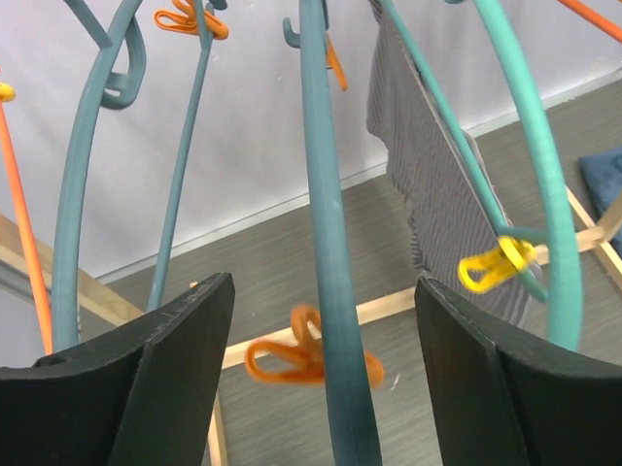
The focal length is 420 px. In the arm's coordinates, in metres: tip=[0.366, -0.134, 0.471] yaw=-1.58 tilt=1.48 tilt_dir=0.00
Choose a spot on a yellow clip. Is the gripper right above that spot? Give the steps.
Yellow clip: at (494, 265)
Going straight down, the gripper lands at: (378, 456)
Error right in the image ~ 0.078 m
Error up in the image ~ 0.036 m
Image right, in the arm's axes = (cos(yaw), sin(yaw)) = (cos(-1.58), sin(-1.58)) = (-0.009, -1.000)
Image up, in the arm's axes = (-sin(yaw), cos(yaw)) = (1.000, -0.009)
Move = error right * image right + error up * image up = 0.078 * (-0.009, -1.000) + 0.036 * (1.000, -0.009) = (0.035, -0.078) m
Target = tip + move = (0.366, -0.134) + (0.035, -0.078) = (0.401, -0.212) m
Distance to move = sqrt(0.035**2 + (-0.078)**2) = 0.085 m
Lined up (within 0.02 m)? 0.085 >= 0.02, so no
